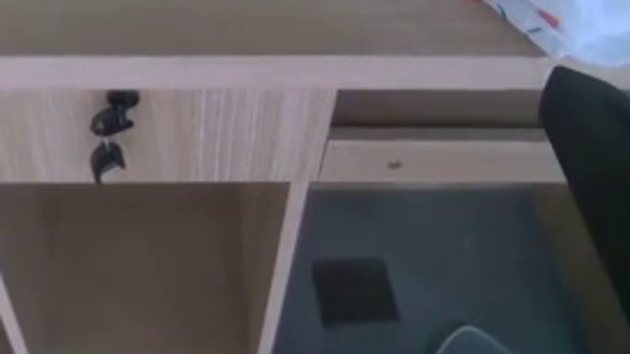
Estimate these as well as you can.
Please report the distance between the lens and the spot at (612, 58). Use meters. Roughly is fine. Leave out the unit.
0.51
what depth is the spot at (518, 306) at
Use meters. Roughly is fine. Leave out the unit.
1.20
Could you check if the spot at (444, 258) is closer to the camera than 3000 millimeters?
yes
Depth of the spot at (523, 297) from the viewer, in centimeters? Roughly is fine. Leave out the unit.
121
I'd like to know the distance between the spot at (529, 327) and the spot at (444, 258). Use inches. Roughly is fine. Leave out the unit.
6
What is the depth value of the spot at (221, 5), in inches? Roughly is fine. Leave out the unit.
19
